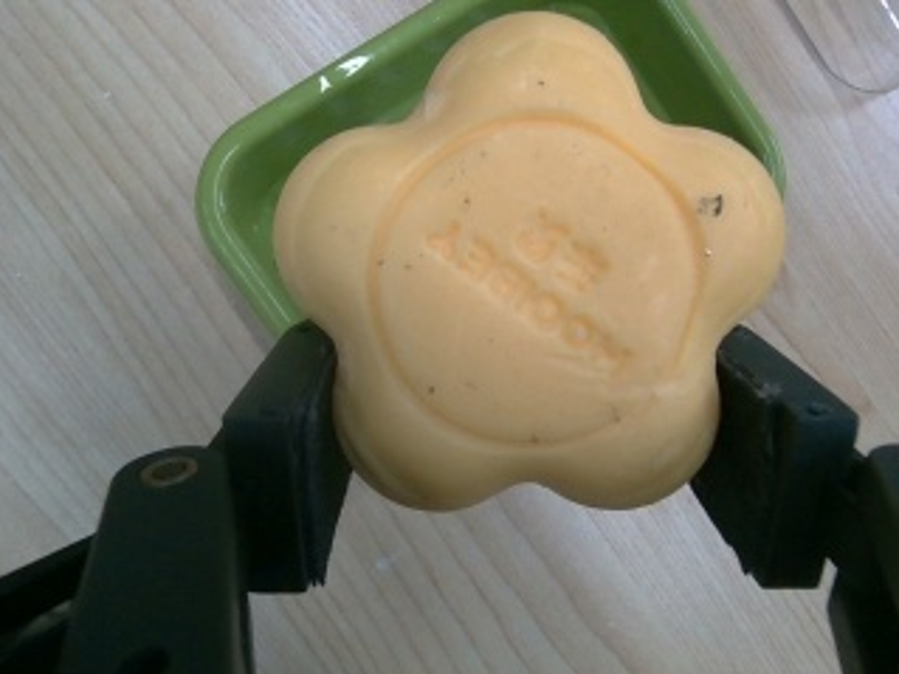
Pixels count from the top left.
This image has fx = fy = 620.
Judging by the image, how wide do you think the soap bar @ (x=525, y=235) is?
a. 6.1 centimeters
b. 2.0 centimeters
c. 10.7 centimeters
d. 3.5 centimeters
a. 6.1 centimeters

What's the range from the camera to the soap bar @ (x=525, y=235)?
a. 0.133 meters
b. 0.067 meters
b. 0.067 meters

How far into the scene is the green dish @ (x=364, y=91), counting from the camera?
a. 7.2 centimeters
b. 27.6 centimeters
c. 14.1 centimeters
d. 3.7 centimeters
c. 14.1 centimeters

